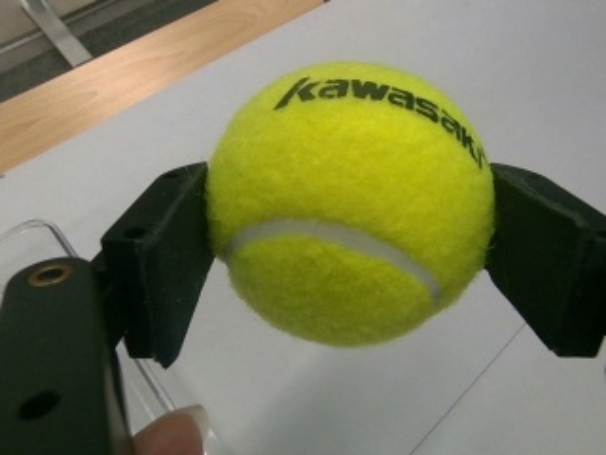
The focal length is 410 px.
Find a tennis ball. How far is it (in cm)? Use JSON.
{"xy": [349, 184], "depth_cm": 8.1}
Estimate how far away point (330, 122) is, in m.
0.084
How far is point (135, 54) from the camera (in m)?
0.378
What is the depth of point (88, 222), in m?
0.258
